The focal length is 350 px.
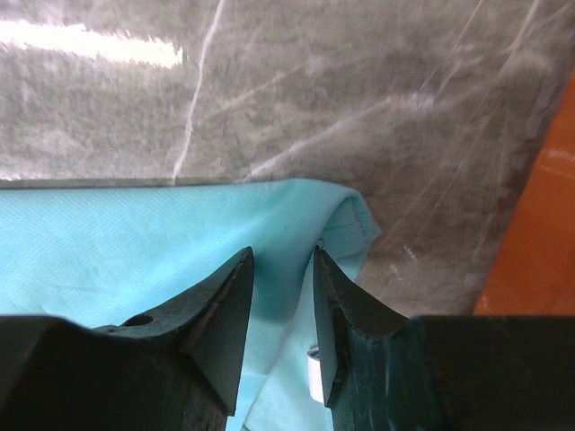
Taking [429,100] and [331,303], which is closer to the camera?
[331,303]

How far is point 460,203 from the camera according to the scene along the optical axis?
172 mm

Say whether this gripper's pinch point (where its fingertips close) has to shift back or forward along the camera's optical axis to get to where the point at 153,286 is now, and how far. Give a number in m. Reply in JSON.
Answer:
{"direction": "forward", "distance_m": 0.023}

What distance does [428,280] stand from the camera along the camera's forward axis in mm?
187

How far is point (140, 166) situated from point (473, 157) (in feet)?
0.494

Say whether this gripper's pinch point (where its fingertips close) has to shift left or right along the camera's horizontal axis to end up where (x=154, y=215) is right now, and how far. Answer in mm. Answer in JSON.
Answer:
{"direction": "left", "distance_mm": 58}

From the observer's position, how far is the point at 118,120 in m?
0.144

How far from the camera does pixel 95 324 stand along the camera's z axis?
177mm

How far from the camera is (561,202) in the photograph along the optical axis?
4.91 inches

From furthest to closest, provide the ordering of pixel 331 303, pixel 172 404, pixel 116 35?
pixel 116 35 > pixel 331 303 > pixel 172 404

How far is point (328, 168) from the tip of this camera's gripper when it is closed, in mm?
45

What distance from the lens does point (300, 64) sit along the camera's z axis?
0.468ft

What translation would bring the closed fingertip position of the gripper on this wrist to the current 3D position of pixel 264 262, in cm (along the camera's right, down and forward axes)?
(-0.9, 0.4, 1.6)

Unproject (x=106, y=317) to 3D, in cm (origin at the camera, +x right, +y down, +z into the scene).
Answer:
(-9.4, 5.2, 17.6)

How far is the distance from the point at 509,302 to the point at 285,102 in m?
0.124

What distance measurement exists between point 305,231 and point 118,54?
0.104m

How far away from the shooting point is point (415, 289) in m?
0.189

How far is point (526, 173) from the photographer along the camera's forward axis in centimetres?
16.9

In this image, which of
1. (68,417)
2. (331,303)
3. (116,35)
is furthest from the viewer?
(116,35)

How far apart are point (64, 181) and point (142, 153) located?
0.037 meters

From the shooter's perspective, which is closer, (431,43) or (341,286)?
(341,286)

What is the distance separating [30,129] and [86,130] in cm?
2.2

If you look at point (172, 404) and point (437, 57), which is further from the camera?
point (437, 57)

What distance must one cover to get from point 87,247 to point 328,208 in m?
0.111

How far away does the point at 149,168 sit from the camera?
153 millimetres

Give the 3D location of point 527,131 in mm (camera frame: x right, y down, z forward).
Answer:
(108, -38, 161)

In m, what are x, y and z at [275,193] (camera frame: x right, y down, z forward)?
(-0.009, -0.009, 0.161)
